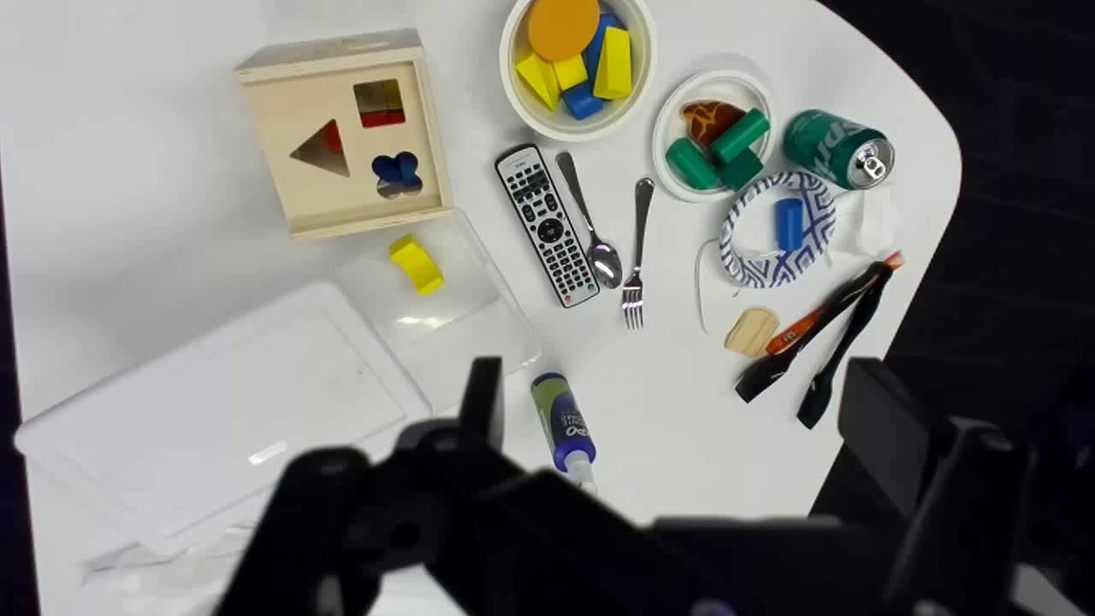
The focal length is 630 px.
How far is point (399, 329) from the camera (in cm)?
74.7
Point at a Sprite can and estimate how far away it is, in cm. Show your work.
Position in the image: (835, 148)
Edge pixels: (785, 132), (889, 170)
Span in pixels = √((889 - 785)² + (170 - 132)²) = 111 px
Actual span ≈ 12.5 cm
Depth = focal length × actual span / span in pixels = 630 × 12.5 / 111 = 70.9 cm
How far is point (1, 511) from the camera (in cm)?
172.5
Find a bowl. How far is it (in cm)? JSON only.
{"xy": [572, 130], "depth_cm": 62.5}
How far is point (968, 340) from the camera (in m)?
2.213
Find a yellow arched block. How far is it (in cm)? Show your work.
Position in the image: (417, 265)
Edge pixels: (397, 240), (436, 290)
Span in pixels = √((436 - 397)² + (290 - 240)²) = 63 px
Actual span ≈ 6.8 cm
Depth = focal length × actual span / span in pixels = 630 × 6.8 / 63 = 68.0 cm
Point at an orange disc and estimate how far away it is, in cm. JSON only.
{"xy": [562, 26], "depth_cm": 57.9}
